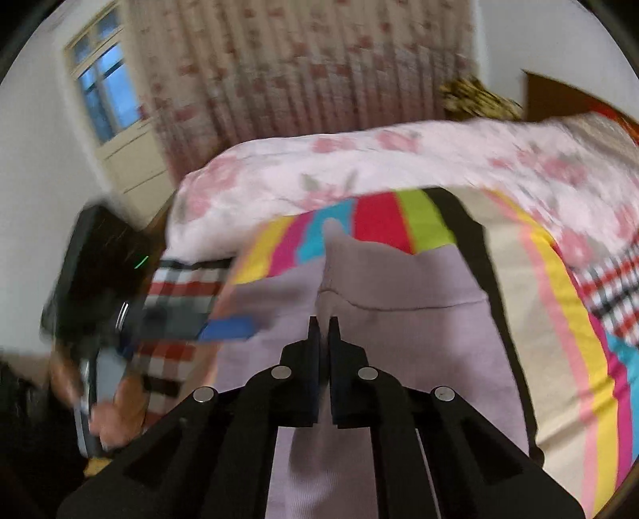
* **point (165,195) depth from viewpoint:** 1761 millimeters
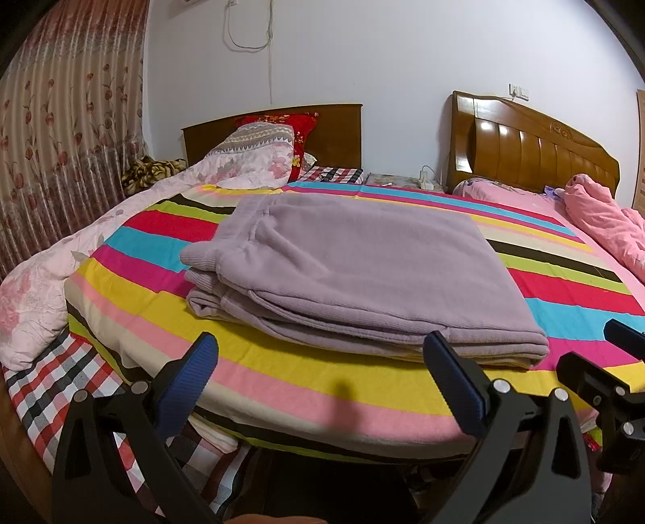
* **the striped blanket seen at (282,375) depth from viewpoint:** 165 millimeters
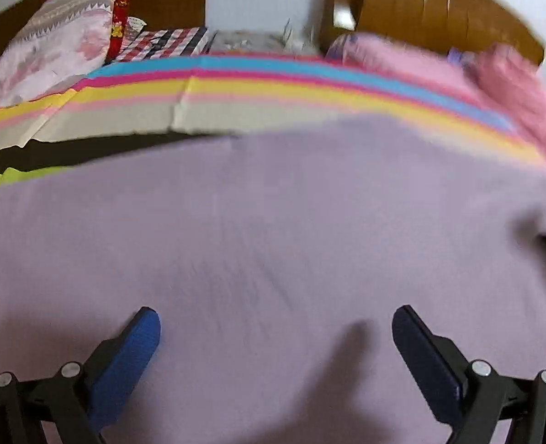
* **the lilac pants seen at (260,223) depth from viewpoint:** 163 millimeters
